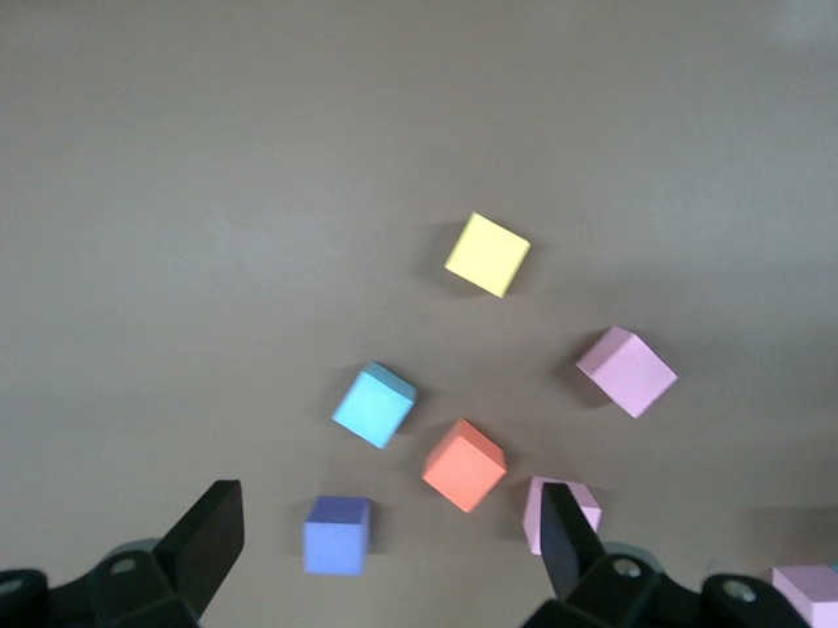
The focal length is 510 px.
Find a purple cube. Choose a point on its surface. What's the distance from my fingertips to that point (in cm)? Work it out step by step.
Where the fingertips would meet: at (391, 511), depth ≈ 16.4 cm
Purple cube: at (335, 529), depth ≈ 53.9 cm
Ahead = object depth − fingertip depth = 53.9 − 16.4 = 37.5 cm
Right of the fingertips ≈ -8.3 cm
Down from the fingertips ≈ 16.1 cm
Straight-line distance = √(ahead² + right² + down²) = √(37.5² + (-8.3)² + 16.1²) = 41.6 cm
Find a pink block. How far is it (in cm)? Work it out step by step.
Pixel: (621, 365)
Edges: (598, 341), (655, 398)
Apparent size = √((655 − 598)² + (398 − 341)²) = 81 px
Actual size ≈ 8.2 cm
Distance = focal length × actual size ÷ apparent size = 510 × 8.2 ÷ 81 = 51.6 cm
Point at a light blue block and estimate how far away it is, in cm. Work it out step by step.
Pixel: (380, 399)
Edges: (357, 434), (395, 375)
Apparent size = √((395 − 357)² + (434 − 375)²) = 70 px
Actual size ≈ 7.3 cm
Distance = focal length × actual size ÷ apparent size = 510 × 7.3 ÷ 70 = 53.2 cm
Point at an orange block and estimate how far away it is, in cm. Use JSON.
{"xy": [464, 467], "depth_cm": 52.2}
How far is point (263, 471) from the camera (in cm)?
59.5
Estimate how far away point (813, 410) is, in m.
0.562
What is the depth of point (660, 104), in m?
0.528
